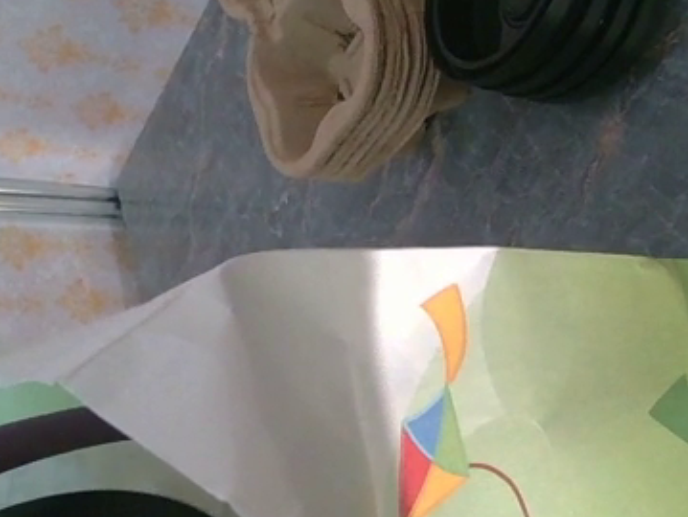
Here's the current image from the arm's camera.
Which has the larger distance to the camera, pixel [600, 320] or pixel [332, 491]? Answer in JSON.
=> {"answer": "pixel [600, 320]"}
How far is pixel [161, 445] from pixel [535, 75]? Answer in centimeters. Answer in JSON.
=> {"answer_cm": 25.1}
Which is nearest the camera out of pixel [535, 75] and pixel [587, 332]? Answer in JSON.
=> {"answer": "pixel [587, 332]"}
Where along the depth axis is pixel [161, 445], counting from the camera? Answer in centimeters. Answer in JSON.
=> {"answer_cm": 7.0}
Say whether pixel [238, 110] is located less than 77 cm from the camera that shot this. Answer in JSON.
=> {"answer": true}
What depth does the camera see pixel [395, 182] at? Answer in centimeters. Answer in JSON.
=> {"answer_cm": 44.4}
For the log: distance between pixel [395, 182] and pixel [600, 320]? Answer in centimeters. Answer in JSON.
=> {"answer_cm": 31.5}
